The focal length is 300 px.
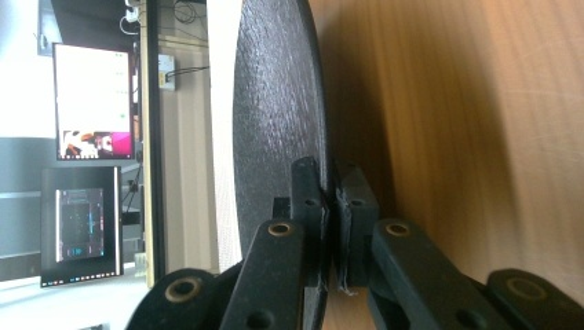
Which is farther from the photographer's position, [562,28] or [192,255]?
[192,255]

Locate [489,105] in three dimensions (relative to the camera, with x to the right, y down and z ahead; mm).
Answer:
(63, -19, 95)

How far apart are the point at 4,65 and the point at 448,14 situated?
111.11 inches

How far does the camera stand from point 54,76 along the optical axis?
5.009 ft

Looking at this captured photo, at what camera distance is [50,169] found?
60.32 inches

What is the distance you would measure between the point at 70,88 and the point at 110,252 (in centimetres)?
89.5

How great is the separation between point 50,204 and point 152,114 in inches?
35.08

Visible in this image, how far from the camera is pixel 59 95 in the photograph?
5.018 feet

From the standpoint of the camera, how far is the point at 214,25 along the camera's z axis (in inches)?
18.81

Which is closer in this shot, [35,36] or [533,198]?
[533,198]

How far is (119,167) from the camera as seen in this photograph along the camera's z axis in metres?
1.678

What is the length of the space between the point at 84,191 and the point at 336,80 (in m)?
1.825

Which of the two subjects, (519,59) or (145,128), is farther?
(145,128)

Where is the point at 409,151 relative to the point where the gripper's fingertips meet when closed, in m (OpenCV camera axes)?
(0.039, -0.013, 0.011)

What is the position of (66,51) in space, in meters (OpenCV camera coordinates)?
(-1.192, -0.596, 1.560)

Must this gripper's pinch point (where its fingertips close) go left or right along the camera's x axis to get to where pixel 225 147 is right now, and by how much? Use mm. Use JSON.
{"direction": "left", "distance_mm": 107}

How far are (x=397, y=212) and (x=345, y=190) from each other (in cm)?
5.7

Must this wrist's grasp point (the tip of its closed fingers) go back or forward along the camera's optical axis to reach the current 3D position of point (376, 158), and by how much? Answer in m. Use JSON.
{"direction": "forward", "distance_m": 0.030}

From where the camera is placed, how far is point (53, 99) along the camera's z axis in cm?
152.4

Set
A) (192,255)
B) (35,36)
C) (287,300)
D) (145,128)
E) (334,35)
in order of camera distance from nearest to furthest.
1. (287,300)
2. (334,35)
3. (145,128)
4. (192,255)
5. (35,36)

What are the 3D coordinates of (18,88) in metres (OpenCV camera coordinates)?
(-1.848, -0.512, 1.998)

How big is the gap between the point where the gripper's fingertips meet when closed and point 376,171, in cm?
4.0

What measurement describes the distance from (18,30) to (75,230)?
1577mm

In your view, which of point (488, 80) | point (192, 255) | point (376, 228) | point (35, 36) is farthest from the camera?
point (35, 36)

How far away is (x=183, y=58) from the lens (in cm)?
152.7

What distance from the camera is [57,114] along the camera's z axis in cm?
152.0

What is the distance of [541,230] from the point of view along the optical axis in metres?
0.083
